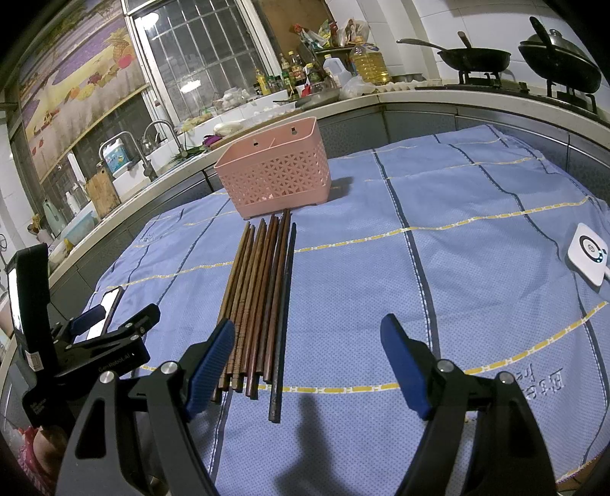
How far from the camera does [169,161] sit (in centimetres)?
104.6

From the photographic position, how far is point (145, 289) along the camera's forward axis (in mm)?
326

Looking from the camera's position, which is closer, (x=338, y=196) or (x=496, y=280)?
(x=496, y=280)

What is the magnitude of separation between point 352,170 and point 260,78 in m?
1.11

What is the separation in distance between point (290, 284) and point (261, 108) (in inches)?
48.78

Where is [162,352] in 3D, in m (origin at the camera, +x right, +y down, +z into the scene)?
(-0.165, 0.105, 0.218)

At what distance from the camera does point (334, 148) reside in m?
0.82

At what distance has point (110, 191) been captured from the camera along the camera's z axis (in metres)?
0.96

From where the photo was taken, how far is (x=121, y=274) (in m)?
0.41

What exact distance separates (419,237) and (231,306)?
20.8cm

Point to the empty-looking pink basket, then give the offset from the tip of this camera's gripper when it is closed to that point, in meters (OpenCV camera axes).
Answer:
[276,171], offset (-0.045, -0.162, 0.185)

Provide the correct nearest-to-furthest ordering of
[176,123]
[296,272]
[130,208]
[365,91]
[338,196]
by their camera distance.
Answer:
[296,272], [338,196], [130,208], [365,91], [176,123]

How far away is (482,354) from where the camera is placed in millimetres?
121

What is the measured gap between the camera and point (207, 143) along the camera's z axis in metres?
0.92

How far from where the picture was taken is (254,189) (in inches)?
13.38

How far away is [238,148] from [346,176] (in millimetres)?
202

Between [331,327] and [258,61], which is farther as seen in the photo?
[258,61]

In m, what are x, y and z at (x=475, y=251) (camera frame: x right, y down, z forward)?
(0.160, -0.009, 0.182)
